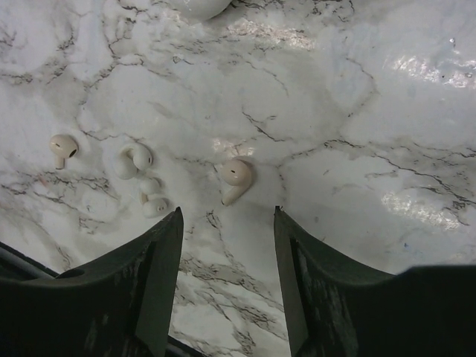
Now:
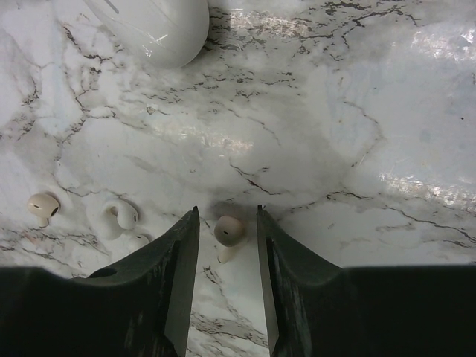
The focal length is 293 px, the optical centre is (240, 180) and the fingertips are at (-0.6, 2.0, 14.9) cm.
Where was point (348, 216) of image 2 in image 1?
[342, 163]
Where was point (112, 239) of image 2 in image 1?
[126, 179]
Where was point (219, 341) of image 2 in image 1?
[212, 287]
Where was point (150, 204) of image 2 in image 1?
[164, 148]
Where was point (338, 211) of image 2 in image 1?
[333, 158]
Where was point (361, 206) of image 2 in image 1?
[354, 154]
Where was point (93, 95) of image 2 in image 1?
[125, 43]
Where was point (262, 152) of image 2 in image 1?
[271, 102]
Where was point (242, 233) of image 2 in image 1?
[247, 175]
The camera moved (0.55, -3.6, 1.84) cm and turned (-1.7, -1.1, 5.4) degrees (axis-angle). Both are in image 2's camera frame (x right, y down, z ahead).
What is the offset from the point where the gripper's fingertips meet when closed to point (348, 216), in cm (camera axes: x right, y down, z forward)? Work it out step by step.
Same point in image 1: (342, 163)
Lens distortion: small
Corrected for the turn = (342, 163) rotated by (1.7, 1.1, -5.4) degrees = (346, 144)
Disparity in y = 144 - 216 = -72 px
Pixels from centre = 144 - 180 = -36 px
Depth = (focal length * move down - pixels from centre * move ahead) / disparity = (293 * (-3.6) - (-36) * 1.84) / (-72) = (-1054.8 - (-66.24)) / (-72) = -988.56 / (-72) = 13.7 cm
Right of the camera = (x - centre x) * depth / focal length = (348 - 240) * 13.7 / 293 = 5.0 cm
Down from the camera = (y - centre y) * depth / focal length = (216 - 180) * 13.7 / 293 = 1.7 cm
From the fingertips = (right, down, depth) - fingertips = (5.0, 1.7, 13.7) - (-0.6, 2.0, 14.9) = (5.6, -0.3, -1.2) cm
Between the fingers? no
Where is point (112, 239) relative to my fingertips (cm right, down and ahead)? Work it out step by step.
Same point in image 1: (126, 179)
Lens distortion: small
Corrected for the turn = (126, 179) rotated by (1.7, 1.1, -5.4) degrees = (132, 181)
Disparity in y = 181 - 239 = -58 px
Pixels from centre = 181 - 180 = 1 px
Depth = (focal length * move down - pixels from centre * move ahead) / disparity = (293 * (-3.6) - 1 * 1.84) / (-58) = (-1054.8 - 1.84) / (-58) = -1056.64 / (-58) = 18.2 cm
Right of the camera = (x - centre x) * depth / focal length = (112 - 240) * 18.2 / 293 = -8.0 cm
Down from the camera = (y - centre y) * depth / focal length = (239 - 180) * 18.2 / 293 = 3.7 cm
From the fingertips = (right, down, depth) - fingertips = (-8.0, 3.7, 18.2) - (-0.6, 2.0, 14.9) = (-7.4, 1.7, 3.3) cm
Between the fingers? no
